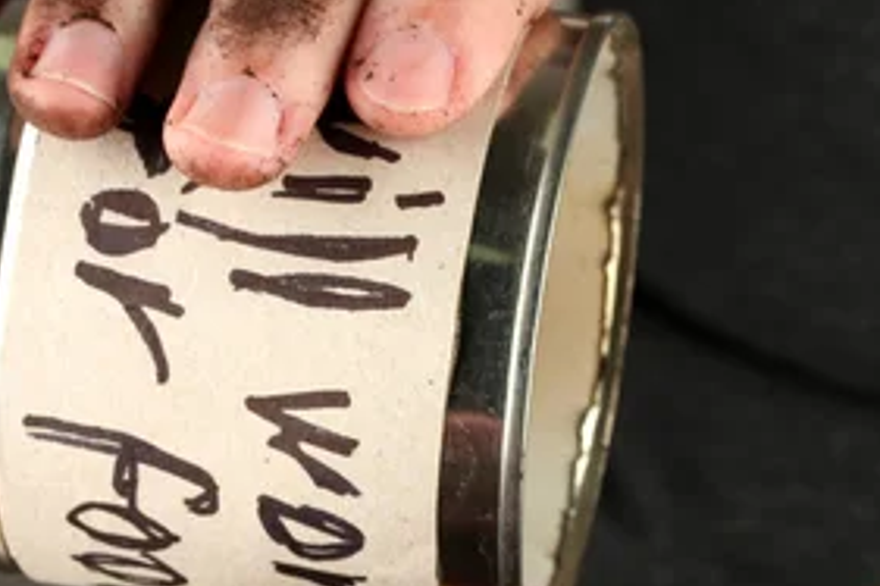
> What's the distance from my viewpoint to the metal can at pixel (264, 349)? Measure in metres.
About 0.42m from the camera.
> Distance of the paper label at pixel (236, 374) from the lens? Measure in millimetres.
423mm, roughly.
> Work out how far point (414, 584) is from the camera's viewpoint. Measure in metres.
Depth: 0.44m.
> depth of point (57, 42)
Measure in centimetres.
About 42cm.
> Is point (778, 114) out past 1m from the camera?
No
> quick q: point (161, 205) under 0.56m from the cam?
Yes
